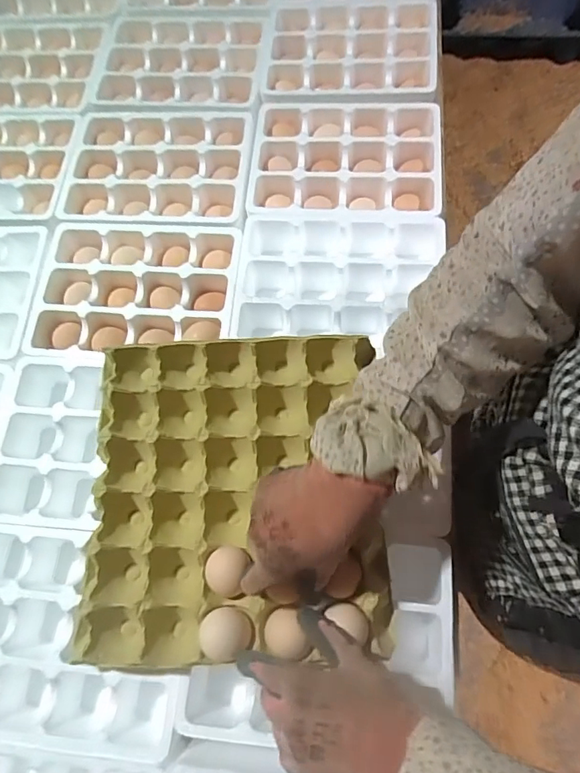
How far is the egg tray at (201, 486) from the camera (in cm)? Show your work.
Edges: (209, 341), (209, 663)
True span ≈ 30.9 cm
Span in the image = 663 - 341 = 322 px
Focal length ≈ 480 px
Distance from the camera = focal length × true span / span in the image = 480 × 30.9 / 322 = 46.1 cm
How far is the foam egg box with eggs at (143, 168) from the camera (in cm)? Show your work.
Edges: (72, 165), (248, 170)
True span ≈ 23.9 cm
Span in the image = √((248 - 72)² + (170 - 165)²) = 176 px
Distance from the camera = focal length × true span / span in the image = 480 × 23.9 / 176 = 65.2 cm
